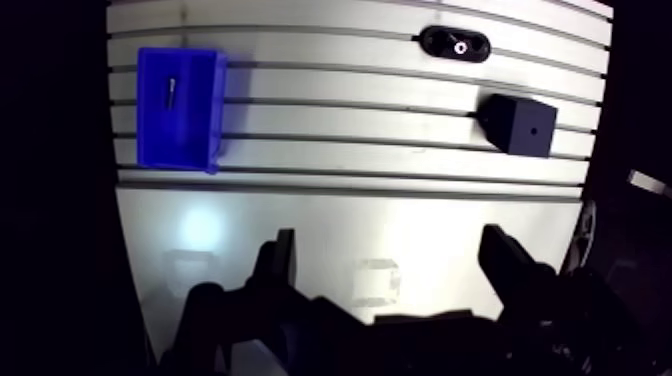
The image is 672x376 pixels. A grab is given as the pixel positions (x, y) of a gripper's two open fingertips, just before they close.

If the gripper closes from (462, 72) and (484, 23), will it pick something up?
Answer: Yes

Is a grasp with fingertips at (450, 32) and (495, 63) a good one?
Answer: No

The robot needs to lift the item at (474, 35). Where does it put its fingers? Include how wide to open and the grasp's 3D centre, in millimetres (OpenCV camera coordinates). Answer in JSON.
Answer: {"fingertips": [[466, 73], [473, 21]], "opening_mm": 77, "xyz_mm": [210, -204, 486]}

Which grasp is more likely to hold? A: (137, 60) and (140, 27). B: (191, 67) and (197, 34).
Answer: B

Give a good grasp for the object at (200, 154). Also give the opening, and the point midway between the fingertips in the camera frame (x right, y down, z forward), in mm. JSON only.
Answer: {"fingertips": [[201, 129], [229, 135]], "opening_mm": 37, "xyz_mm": [-135, -76, 474]}

